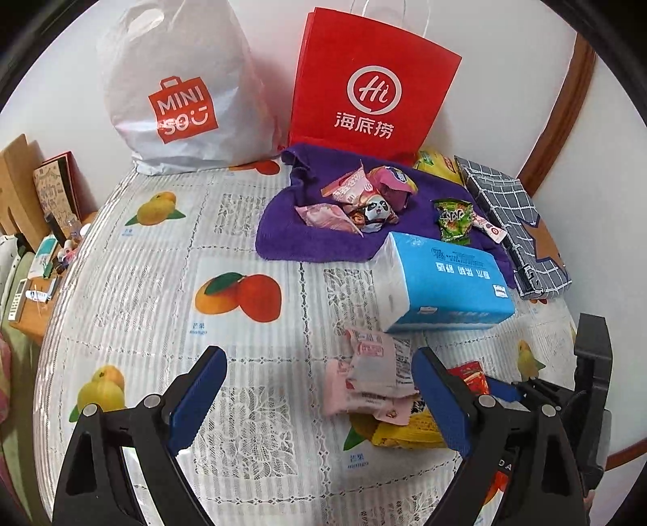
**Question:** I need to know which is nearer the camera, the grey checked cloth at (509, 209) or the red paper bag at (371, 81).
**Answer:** the red paper bag

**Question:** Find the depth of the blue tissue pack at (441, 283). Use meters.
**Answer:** approximately 0.206 m

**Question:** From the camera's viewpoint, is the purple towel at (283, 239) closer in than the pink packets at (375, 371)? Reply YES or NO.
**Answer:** NO

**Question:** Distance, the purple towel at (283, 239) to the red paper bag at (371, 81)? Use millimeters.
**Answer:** approximately 277 mm

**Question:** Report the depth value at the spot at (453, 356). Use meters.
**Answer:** approximately 0.232 m

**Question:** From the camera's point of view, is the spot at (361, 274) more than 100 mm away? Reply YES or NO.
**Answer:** YES

